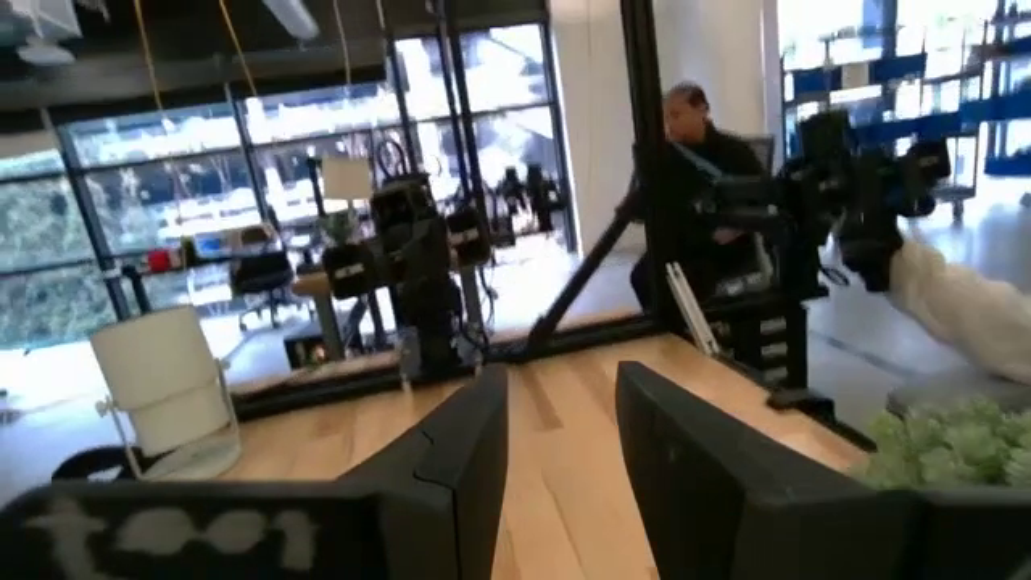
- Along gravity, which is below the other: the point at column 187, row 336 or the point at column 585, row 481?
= point at column 585, row 481
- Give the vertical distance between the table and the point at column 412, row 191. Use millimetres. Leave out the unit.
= 276
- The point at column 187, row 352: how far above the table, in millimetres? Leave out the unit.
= 147
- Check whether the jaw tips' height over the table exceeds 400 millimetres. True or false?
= false
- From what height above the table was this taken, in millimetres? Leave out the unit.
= 304
